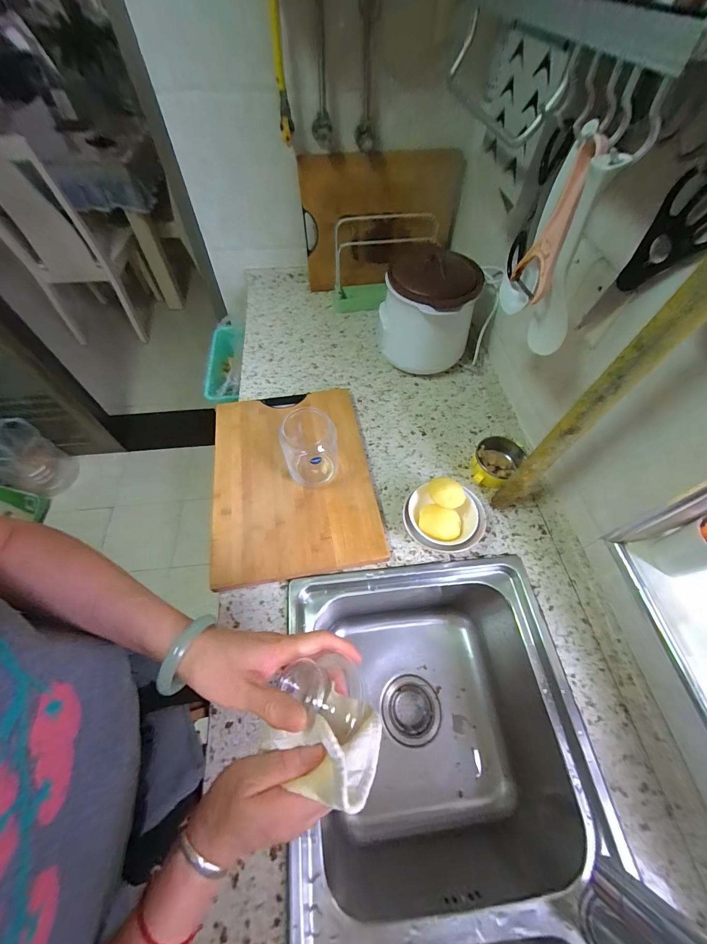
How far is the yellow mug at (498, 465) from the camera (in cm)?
64.9
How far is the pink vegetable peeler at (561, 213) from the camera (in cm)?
36.2
